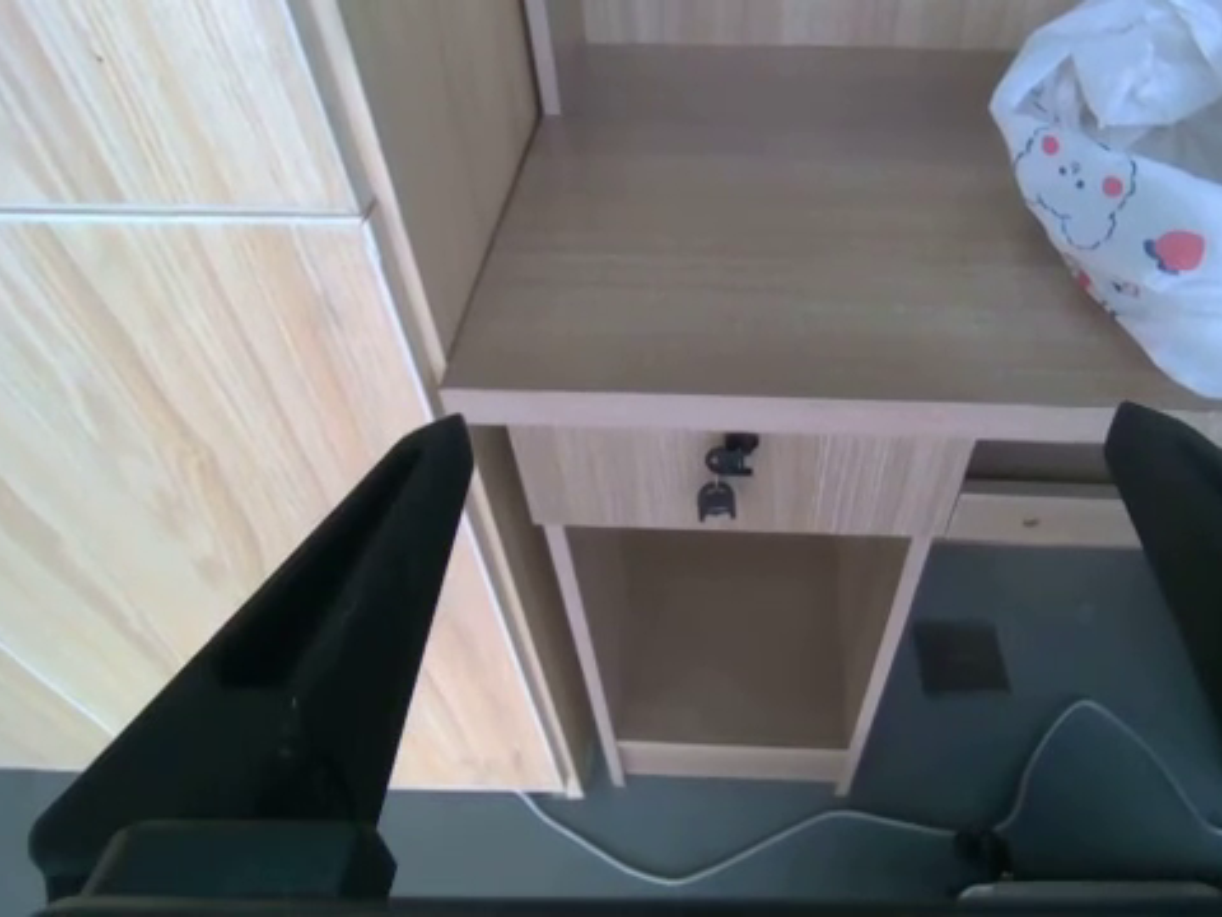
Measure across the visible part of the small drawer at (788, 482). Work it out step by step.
True size ≈ 28.9 cm
Edges: (524, 475), (959, 488)
Size in the image = √((959 - 524)² + (488 - 475)²) = 435 px
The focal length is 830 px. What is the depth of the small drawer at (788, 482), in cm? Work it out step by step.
Distance = focal length × true size / size in the image = 830 × 28.9 / 435 = 55.1 cm
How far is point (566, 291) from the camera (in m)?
0.54
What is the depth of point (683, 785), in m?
1.03
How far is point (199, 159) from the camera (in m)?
0.38
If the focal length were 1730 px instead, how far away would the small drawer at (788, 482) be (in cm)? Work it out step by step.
Distance = focal length × true size / size in the image = 1730 × 28.9 / 435 = 114.9 cm
